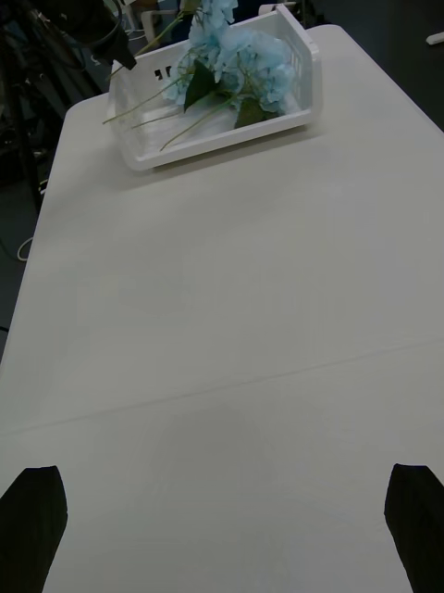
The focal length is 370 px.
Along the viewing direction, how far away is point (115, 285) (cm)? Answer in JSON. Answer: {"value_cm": 55}
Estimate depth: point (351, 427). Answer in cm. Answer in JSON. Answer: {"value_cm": 36}
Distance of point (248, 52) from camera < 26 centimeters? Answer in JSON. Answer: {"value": false}
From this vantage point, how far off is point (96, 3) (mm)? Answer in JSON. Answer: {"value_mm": 569}
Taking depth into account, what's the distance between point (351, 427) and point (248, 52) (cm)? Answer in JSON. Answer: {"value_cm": 61}
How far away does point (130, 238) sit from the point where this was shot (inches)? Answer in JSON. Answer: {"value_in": 24}
